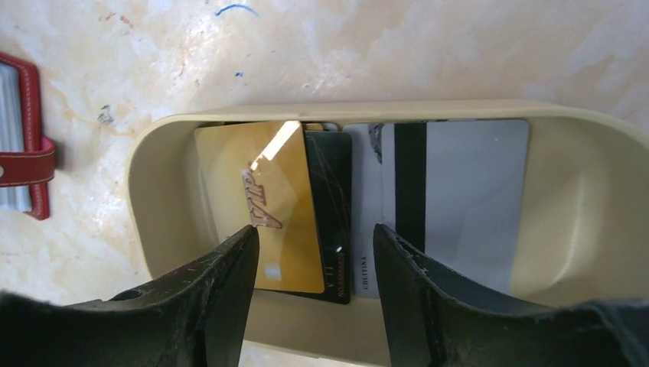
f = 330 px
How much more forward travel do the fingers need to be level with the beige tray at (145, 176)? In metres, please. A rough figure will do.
0.01
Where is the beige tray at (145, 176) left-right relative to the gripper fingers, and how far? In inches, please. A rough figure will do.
3 to the left
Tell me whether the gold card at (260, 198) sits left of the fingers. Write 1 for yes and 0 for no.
1
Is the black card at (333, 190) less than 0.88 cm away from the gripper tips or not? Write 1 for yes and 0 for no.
0
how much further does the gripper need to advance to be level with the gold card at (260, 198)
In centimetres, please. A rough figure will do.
1
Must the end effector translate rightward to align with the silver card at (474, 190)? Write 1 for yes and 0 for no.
1
